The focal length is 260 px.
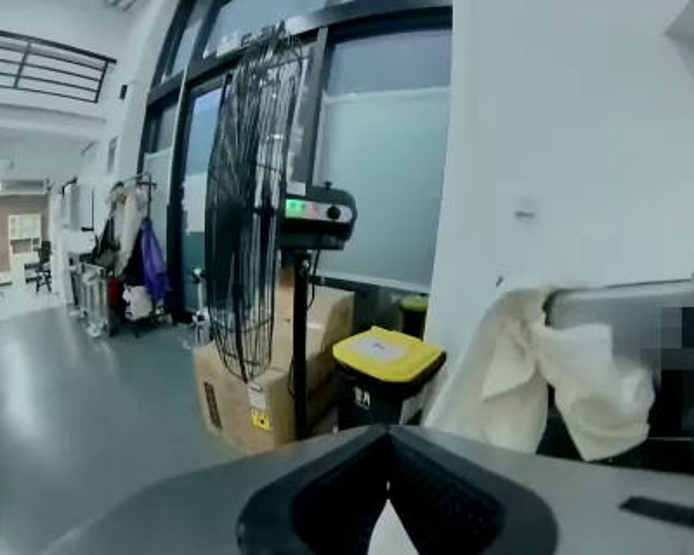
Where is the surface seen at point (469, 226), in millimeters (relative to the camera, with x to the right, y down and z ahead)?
(534, -233, 1070)

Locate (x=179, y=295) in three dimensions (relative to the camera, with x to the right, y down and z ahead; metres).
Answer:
(-1.826, 0.178, 2.665)

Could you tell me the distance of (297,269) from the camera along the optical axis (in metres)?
0.662

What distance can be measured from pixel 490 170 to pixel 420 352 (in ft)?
2.809

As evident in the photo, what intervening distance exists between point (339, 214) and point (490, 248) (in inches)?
30.17

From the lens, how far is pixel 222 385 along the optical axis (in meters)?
1.021

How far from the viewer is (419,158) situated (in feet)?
4.743

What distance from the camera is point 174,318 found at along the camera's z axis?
2.675 metres

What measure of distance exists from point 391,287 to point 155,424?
1594 mm

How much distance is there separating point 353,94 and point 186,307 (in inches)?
102.30

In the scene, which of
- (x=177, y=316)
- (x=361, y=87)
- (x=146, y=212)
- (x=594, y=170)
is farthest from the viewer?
(x=177, y=316)

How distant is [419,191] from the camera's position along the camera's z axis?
1467 mm

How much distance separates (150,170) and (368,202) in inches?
114.99

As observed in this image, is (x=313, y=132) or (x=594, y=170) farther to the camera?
(x=313, y=132)

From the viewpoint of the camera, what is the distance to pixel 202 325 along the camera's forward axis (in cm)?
134.2

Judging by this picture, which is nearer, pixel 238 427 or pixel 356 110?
pixel 238 427

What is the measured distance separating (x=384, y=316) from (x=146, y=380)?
175.7 cm

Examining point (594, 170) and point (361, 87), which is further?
point (361, 87)

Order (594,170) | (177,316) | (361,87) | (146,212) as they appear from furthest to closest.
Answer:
1. (177,316)
2. (146,212)
3. (361,87)
4. (594,170)

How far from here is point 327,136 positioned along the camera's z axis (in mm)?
1724

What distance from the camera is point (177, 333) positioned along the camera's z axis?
2441mm

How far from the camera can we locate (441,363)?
42.25 inches

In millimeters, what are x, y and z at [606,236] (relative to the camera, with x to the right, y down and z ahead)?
(1073, -192, 786)
